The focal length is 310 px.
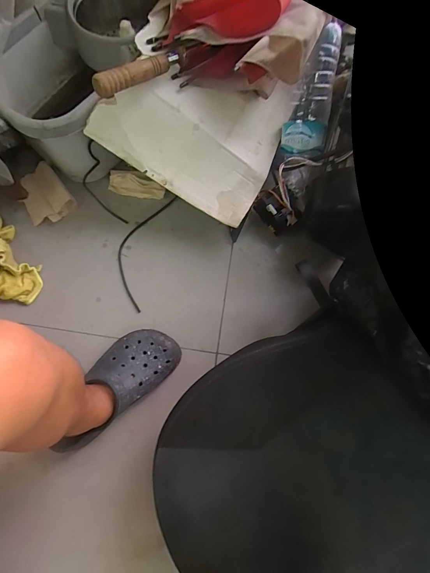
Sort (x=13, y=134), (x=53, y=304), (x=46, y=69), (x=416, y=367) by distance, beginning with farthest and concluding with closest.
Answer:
(x=46, y=69)
(x=53, y=304)
(x=13, y=134)
(x=416, y=367)

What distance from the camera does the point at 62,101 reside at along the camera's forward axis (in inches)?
32.01

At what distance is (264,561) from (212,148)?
67.8 centimetres

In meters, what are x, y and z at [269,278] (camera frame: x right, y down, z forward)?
(0.121, -0.018, 0.698)

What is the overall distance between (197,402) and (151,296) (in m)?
0.28

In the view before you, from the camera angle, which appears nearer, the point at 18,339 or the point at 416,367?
the point at 18,339

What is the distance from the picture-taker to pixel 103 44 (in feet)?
2.19

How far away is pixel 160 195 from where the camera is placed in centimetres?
73.8

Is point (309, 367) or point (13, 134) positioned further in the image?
point (13, 134)

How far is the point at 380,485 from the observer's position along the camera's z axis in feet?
1.49

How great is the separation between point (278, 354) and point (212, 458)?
179mm

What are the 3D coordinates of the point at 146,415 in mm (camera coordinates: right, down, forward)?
(-134, 253, 613)

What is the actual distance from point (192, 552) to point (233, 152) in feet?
2.22

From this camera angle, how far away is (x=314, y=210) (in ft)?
2.00

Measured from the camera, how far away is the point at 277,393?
0.48 meters

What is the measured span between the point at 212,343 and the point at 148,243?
270 millimetres

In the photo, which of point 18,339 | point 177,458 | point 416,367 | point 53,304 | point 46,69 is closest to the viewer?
point 18,339

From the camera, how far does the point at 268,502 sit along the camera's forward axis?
42.8 centimetres

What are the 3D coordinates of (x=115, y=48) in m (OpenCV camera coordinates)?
(-0.216, -0.516, 0.678)

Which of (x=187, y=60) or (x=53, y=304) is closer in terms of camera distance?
(x=187, y=60)

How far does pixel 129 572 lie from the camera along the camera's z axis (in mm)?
544

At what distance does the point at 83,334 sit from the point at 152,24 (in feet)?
2.07

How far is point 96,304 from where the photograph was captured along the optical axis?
67.2cm
